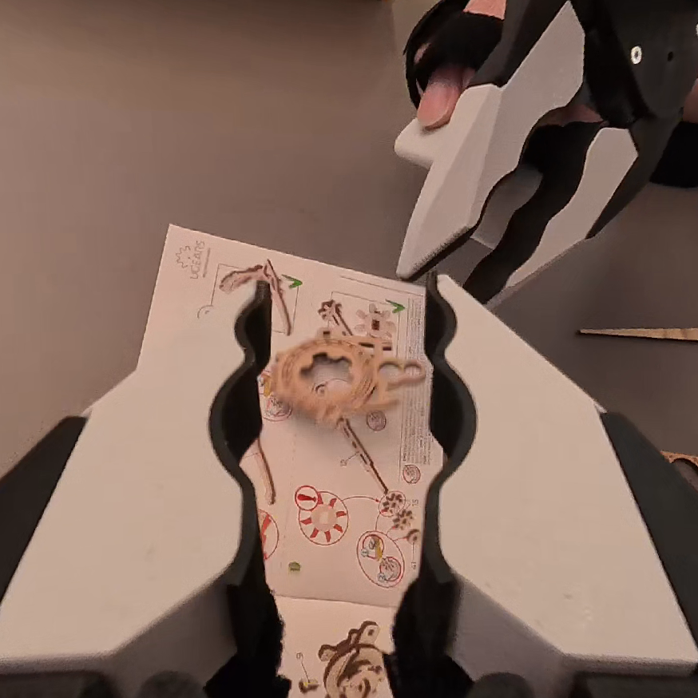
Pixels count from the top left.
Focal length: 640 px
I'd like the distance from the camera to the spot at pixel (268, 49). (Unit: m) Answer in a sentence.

Along the camera's viewing axis, the spot at pixel (268, 49) is 0.350 meters out.

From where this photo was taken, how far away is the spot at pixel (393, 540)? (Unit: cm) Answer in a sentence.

In camera coordinates, the spot at pixel (393, 540) has a depth of 28.0 centimeters.

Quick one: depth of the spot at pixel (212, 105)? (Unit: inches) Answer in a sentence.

The camera sees the spot at pixel (212, 105) at a depth of 12.8 inches.

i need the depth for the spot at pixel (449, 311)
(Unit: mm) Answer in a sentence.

In camera coordinates, the spot at pixel (449, 311) has a depth of 118 millimeters.

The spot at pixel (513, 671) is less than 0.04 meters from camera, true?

nope

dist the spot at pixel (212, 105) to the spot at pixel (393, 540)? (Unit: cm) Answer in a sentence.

The 3D distance between the spot at pixel (212, 105) and the spot at pixel (393, 540) comes to 22.9 centimeters.

